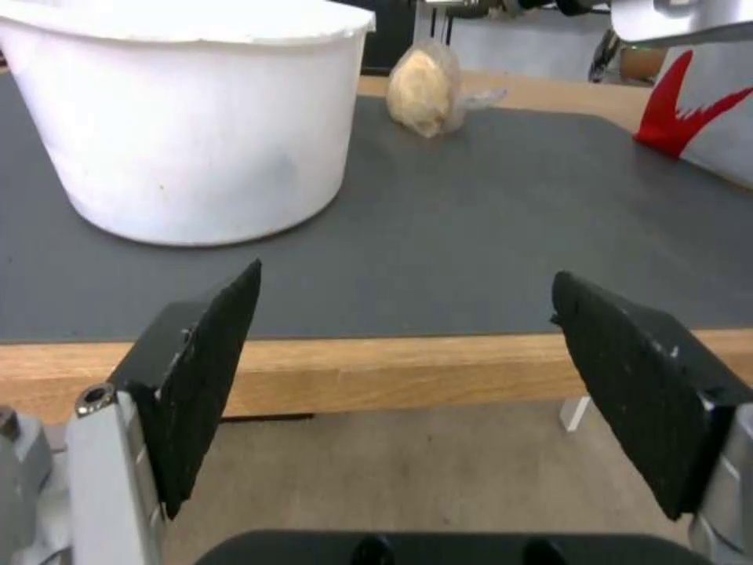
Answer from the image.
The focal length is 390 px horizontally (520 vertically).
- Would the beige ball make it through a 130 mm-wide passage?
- Yes.
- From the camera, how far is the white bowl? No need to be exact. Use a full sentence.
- Seen from the camera, the white bowl lies at a depth of 182 mm.
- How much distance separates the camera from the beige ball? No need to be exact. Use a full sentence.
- The camera is separated from the beige ball by 410 mm.
